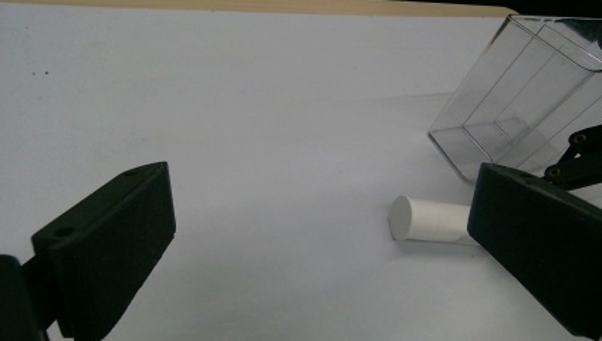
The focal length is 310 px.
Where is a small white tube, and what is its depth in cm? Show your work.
Pixel: (423, 220)
Edges: (433, 240), (435, 202)
Size in the image = √((435 − 433)² + (240 − 202)²) = 38 px
Physical size ≈ 2.3 cm
Depth = focal length × physical size / size in the image = 310 × 2.3 / 38 = 18.8 cm
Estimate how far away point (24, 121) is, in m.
0.189
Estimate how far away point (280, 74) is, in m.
0.276
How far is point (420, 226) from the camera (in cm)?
17.6
